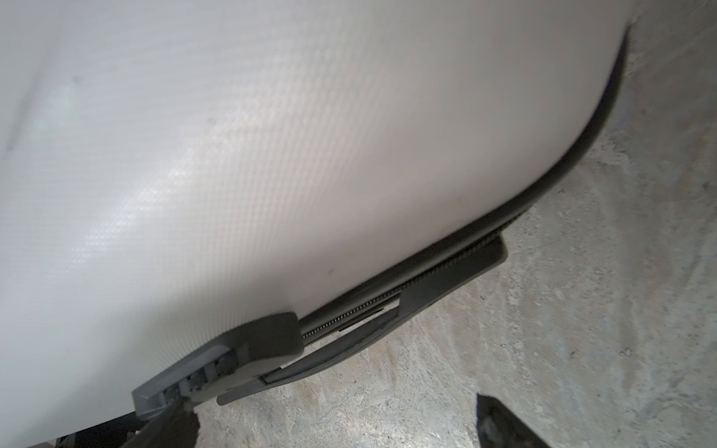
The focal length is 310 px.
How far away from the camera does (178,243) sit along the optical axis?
5.6 cm

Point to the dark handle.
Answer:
(448, 280)

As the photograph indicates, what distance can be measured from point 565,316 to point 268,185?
198mm

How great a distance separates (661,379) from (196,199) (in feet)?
0.74

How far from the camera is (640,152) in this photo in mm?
179

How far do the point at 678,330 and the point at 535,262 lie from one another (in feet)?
0.21

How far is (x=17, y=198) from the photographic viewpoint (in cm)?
4.9

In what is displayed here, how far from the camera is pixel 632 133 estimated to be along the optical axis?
0.596 feet

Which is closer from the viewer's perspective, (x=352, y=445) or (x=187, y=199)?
(x=187, y=199)

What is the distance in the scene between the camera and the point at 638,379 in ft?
0.56

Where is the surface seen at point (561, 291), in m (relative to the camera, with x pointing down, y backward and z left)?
(0.038, -0.189, -0.117)

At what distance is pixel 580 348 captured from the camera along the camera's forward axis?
0.596ft

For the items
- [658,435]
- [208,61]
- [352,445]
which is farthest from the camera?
[352,445]

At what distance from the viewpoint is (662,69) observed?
17.9cm

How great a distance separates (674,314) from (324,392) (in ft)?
0.76

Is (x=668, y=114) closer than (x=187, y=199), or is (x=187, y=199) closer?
(x=187, y=199)

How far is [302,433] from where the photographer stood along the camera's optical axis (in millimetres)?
270

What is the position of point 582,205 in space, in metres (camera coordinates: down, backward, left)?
(-0.009, -0.189, -0.126)
